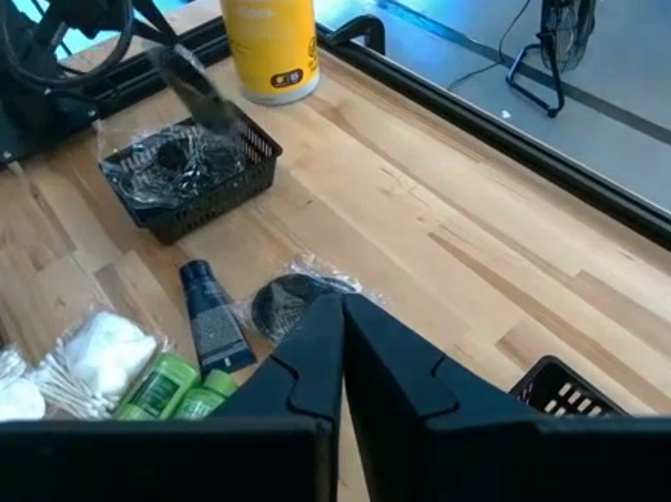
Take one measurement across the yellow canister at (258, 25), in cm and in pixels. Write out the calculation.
Real size ≈ 10.0 cm
Edges: (227, 28), (314, 21)
Size in the image = √((314 - 227)² + (28 - 21)²) = 87 px
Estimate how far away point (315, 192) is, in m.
0.523
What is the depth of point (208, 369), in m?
0.395
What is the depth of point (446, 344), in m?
0.402
